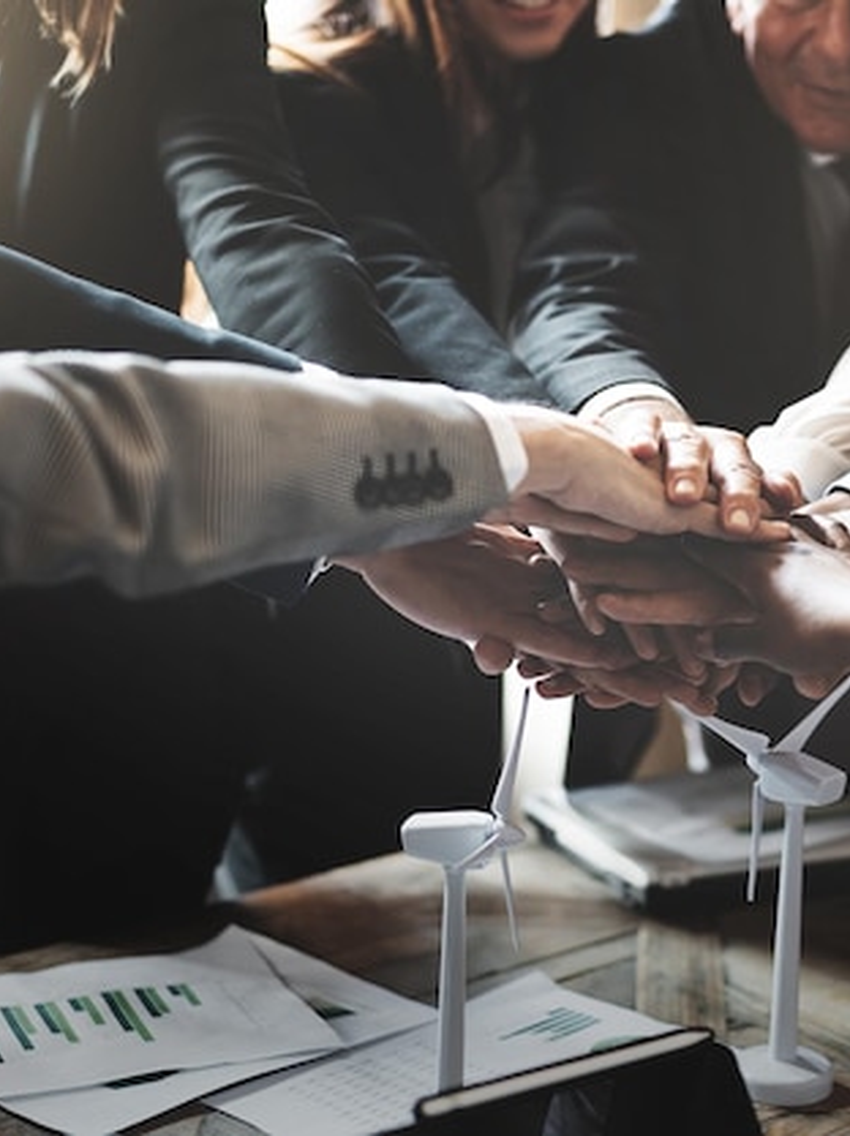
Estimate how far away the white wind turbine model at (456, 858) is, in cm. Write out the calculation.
Endpoints: (527, 684), (439, 1090)
True span ~ 24.9 cm
Span in the image = sqrt((527 - 439)**2 + (1090 - 684)**2) = 415 px
Focal length ~ 1810 px
Depth = focal length * true span / span in the image = 1810 * 24.9 / 415 = 108.6 cm
